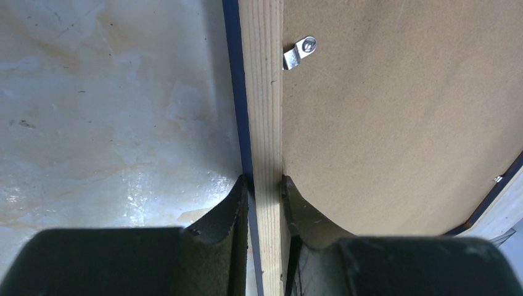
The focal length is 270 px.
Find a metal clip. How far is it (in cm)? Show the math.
Position in the image: (304, 49)
Endpoints: (283, 65), (314, 38)
Apparent size = sqrt((314 - 283)^2 + (65 - 38)^2) = 41 px
Physical size: about 1.8 cm
Depth = focal length * physical size / apparent size = 270 * 1.8 / 41 = 11.9 cm
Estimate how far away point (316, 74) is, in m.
0.126
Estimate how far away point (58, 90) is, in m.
0.089
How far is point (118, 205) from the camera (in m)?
0.126
